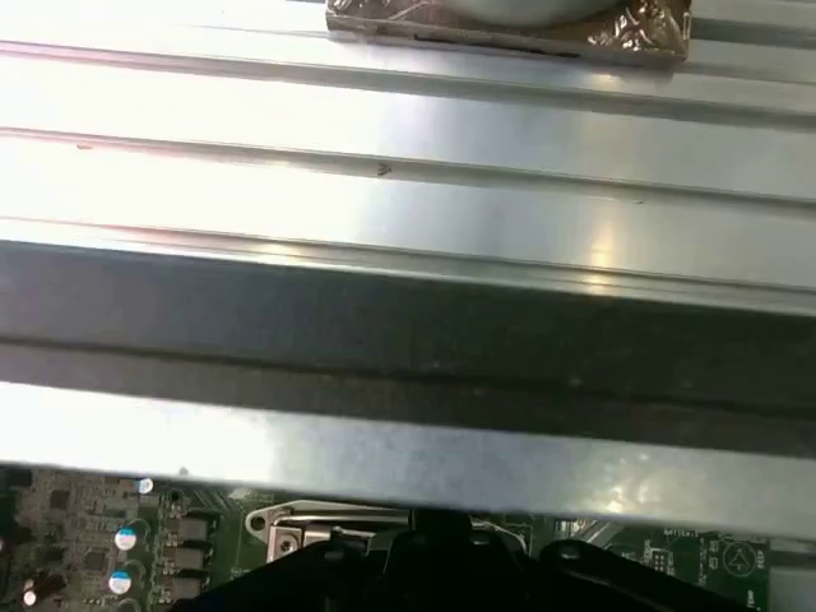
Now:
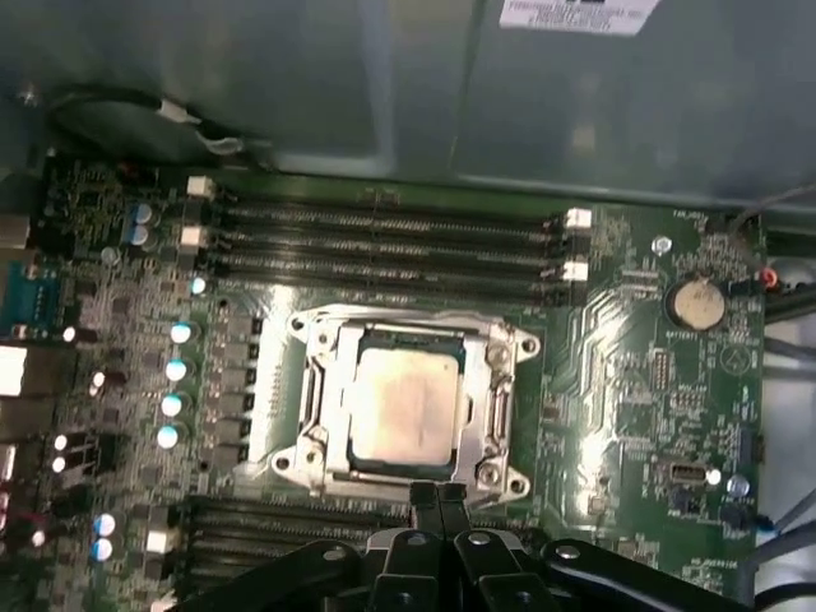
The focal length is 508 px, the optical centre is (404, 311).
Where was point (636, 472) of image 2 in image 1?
out of view
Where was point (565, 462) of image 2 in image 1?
out of view
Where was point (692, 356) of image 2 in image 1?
[693, 556]
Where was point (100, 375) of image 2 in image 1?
[32, 592]
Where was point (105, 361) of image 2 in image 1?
[41, 563]
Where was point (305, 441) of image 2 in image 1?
out of view
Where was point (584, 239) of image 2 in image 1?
hidden
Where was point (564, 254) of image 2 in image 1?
hidden
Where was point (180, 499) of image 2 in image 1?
out of view
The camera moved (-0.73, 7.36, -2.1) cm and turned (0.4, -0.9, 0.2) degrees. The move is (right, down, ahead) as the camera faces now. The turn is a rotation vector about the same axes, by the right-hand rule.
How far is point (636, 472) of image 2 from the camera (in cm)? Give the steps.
In image 1: out of view, so can't triangulate
Estimated depth: about 20.0 cm
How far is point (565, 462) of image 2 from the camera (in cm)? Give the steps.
In image 1: out of view, so can't triangulate
Estimated depth: about 20.1 cm
